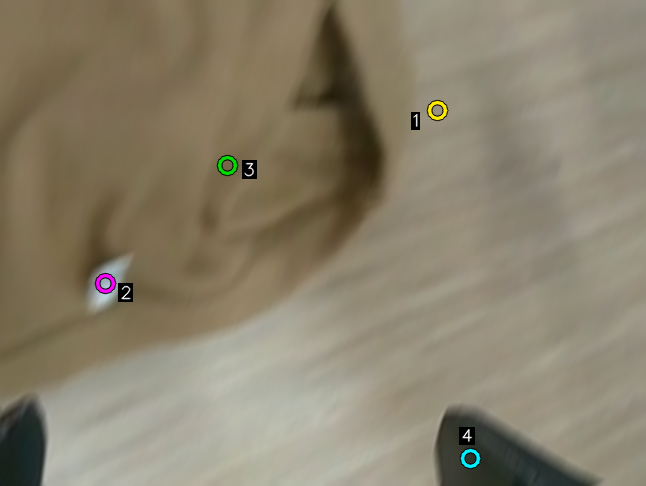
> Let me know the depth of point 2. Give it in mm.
230mm
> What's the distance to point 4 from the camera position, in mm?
127mm
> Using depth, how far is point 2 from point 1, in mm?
147mm
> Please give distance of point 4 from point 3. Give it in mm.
130mm
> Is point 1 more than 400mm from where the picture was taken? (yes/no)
no
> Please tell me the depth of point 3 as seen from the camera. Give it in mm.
233mm
